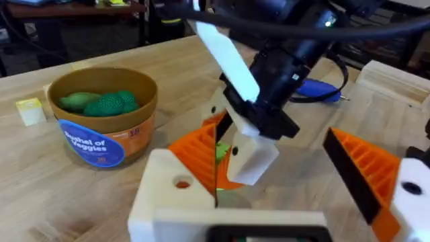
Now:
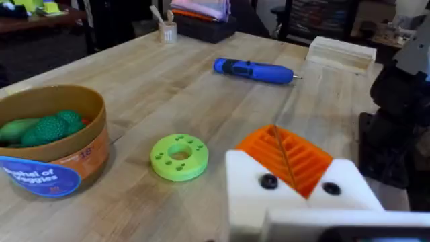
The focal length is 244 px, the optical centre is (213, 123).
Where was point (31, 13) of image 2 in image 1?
[98, 1]
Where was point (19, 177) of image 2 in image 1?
[75, 142]
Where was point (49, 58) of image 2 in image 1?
[104, 44]
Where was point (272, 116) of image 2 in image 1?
[312, 132]
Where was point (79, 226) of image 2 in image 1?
[116, 198]
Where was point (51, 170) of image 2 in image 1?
[103, 141]
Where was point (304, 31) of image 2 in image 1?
[356, 53]
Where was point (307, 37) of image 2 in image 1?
[359, 60]
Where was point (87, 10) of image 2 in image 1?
[145, 4]
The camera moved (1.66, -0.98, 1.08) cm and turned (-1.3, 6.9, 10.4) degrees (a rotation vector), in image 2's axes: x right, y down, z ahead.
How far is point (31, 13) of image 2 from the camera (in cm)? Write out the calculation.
In image 1: (98, 1)
Lens distortion: small
Corrected for the turn = (98, 1) rotated by (1.3, -6.9, -10.4) degrees = (35, 12)
Shift in x = 35 - 31 = 4 px, too small to triangulate
Depth ~ 132.9 cm
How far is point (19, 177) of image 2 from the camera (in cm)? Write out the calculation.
In image 1: (75, 142)
Lens distortion: small
Corrected for the turn = (75, 142) rotated by (1.3, -6.9, -10.4) degrees = (40, 167)
Shift in x = 40 - 19 = 21 px
Pixels from centre = 40 - 213 = -173 px
Depth = (focal length * move right - pixels from centre * move ahead) / shift = (244 * 1.66 - (-173) * 1.08) / 21 = (405.04 - (-186.84)) / 21 = 591.88 / 21 = 28.2 cm
